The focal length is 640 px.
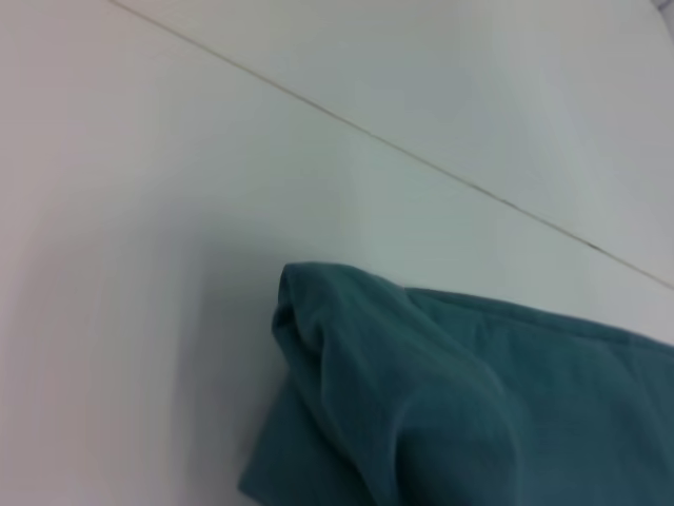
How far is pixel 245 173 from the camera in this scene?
291 millimetres

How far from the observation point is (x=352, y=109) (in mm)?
367

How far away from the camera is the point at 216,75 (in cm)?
30.6

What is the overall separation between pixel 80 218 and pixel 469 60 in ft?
1.167

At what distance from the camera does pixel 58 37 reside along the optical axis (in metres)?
0.257

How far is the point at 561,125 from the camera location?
22.15 inches

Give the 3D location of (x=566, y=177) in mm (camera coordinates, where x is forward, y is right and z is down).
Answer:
(522, 191, -64)

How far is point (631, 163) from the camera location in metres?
0.639

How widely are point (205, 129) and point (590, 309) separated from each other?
306 millimetres

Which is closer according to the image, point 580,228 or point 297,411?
point 297,411

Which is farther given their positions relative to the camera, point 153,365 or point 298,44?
point 298,44

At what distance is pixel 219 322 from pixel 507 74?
1.246 ft

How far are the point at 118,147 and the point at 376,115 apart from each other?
17.3 centimetres

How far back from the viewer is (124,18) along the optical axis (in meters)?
0.284

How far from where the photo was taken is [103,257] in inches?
9.06

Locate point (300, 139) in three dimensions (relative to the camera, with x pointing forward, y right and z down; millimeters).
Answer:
(326, -15, -60)

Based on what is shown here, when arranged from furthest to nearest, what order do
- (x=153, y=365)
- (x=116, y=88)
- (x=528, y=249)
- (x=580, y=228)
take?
(x=580, y=228) > (x=528, y=249) > (x=116, y=88) > (x=153, y=365)

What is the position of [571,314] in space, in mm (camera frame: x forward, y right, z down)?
(434, 162, 39)

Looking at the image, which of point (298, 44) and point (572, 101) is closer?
point (298, 44)

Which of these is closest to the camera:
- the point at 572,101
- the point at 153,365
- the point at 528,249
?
the point at 153,365

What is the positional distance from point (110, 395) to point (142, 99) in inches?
4.99

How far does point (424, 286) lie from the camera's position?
1.127 feet

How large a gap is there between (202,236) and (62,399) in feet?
0.281
